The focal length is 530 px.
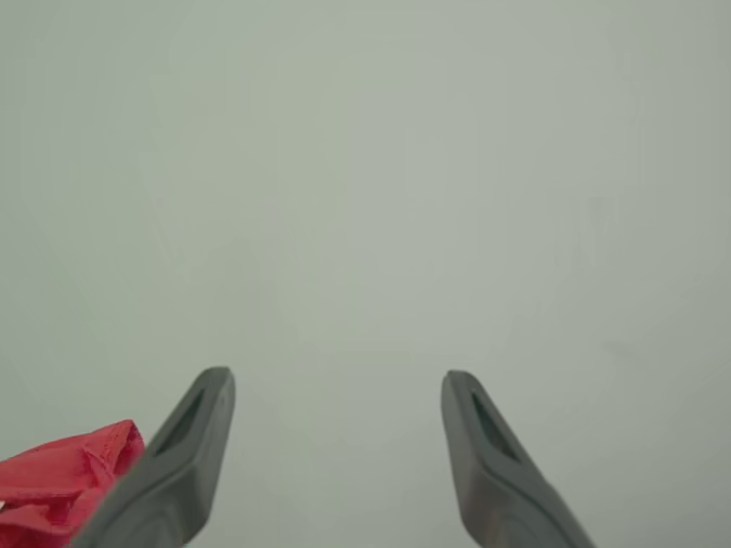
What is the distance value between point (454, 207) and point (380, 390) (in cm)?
23.5

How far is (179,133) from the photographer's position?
0.661 metres

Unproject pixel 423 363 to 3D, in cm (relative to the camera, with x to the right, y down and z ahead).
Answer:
(7.0, 10.8, 63.7)

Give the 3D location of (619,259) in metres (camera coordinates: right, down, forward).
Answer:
(0.269, -0.014, 0.579)

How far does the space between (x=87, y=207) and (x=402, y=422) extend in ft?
1.632

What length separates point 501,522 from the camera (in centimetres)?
7.4

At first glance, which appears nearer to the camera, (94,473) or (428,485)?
(94,473)

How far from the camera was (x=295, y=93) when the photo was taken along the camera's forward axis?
625mm

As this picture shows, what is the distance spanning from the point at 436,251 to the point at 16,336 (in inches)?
24.50

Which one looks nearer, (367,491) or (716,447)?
(716,447)

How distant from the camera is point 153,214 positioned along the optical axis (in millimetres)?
683

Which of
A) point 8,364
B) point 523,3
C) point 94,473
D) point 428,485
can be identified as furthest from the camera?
point 8,364

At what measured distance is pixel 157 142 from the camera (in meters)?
0.668

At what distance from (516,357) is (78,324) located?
0.591 meters

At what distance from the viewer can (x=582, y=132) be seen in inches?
22.54

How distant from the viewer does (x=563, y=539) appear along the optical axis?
2.59 inches

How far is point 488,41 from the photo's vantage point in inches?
22.76

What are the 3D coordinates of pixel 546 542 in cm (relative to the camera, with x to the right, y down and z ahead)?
(2.4, 3.5, 6.6)

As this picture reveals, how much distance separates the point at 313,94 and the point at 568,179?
0.951 ft

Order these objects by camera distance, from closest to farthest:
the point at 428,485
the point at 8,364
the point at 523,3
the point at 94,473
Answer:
the point at 94,473, the point at 523,3, the point at 428,485, the point at 8,364

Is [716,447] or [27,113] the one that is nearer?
[716,447]

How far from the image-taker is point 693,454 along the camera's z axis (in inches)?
23.11

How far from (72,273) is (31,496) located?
568 millimetres
